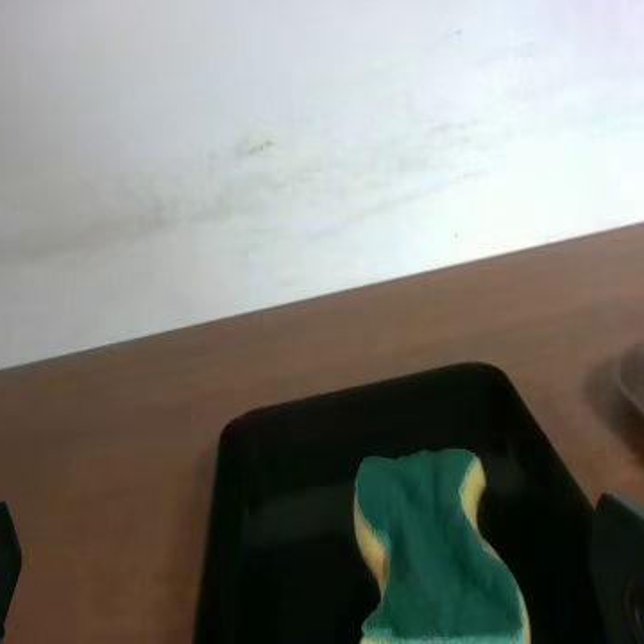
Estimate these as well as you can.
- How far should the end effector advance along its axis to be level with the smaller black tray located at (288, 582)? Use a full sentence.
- Along the tool axis, the smaller black tray located at (288, 582) sits beyond the tool tip by 15 cm.
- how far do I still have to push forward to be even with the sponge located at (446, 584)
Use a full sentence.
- In the gripper's forward direction, the gap from the tips to the sponge located at (446, 584) measures 11 cm.
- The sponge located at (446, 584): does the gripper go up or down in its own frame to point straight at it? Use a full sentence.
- In the tool frame, the vertical direction toward the sponge located at (446, 584) is down.
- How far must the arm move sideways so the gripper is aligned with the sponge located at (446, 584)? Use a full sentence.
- The TCP must translate sideways to align with the sponge located at (446, 584), by 6 cm right.
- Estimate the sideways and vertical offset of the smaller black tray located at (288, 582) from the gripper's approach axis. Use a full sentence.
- The in-plane displacement from the gripper axis to the smaller black tray located at (288, 582) amounts to 1 cm left and 19 cm down.
